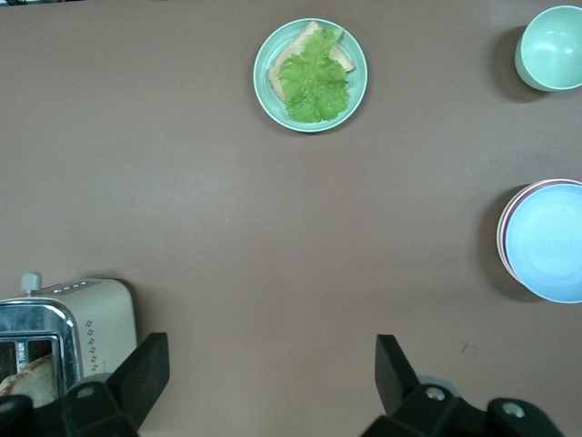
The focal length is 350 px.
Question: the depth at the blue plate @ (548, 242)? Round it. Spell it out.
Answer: twenty-four inches

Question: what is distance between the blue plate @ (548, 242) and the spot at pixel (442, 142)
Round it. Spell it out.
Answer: ten inches

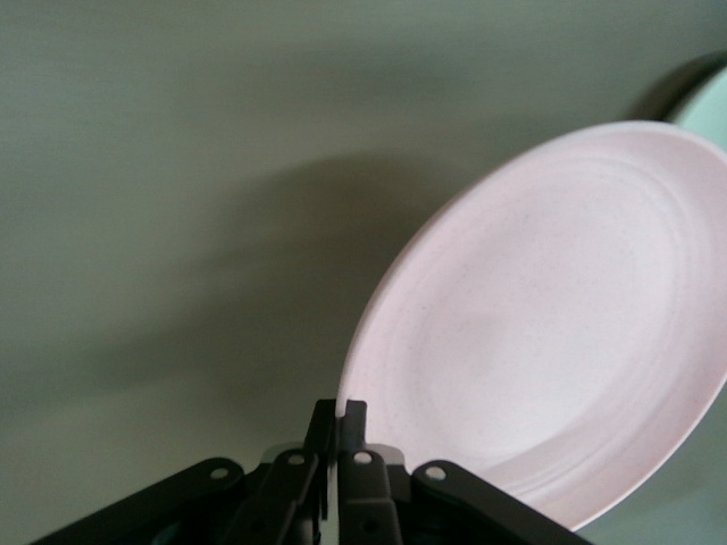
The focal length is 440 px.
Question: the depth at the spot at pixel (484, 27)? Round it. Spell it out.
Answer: nine inches

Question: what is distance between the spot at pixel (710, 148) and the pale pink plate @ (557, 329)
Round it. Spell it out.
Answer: three inches

